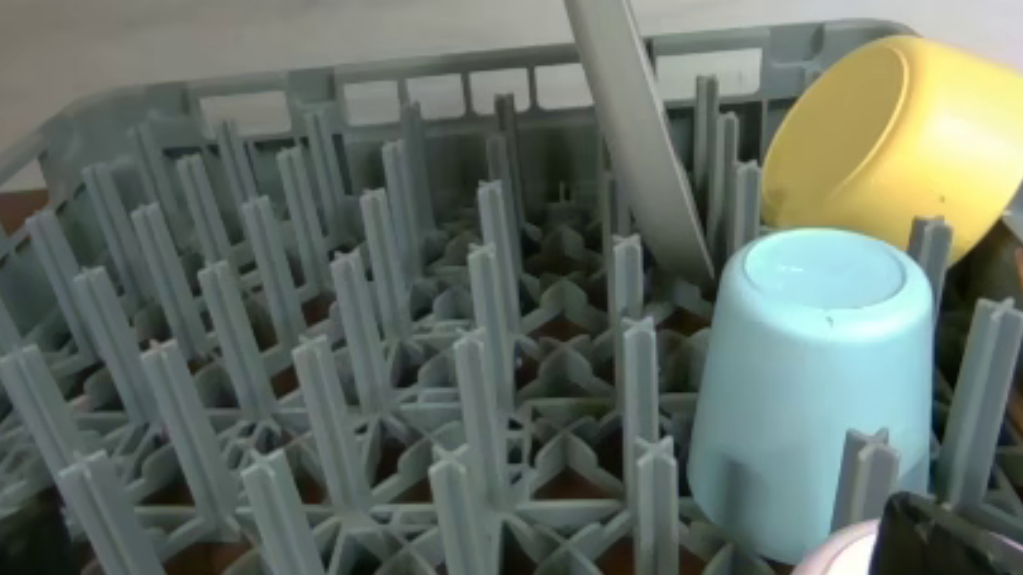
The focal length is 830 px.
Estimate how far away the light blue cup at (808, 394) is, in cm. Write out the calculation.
Physical size ≈ 6.4 cm
Opposite edges: (698, 392), (929, 397)
Size in the image = √((929 - 698)² + (397 - 392)²) = 231 px
Distance = focal length × physical size / size in the image = 830 × 6.4 / 231 = 23.0 cm
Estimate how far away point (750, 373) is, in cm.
23.5
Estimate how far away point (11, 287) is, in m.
0.420
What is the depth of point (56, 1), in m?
0.596
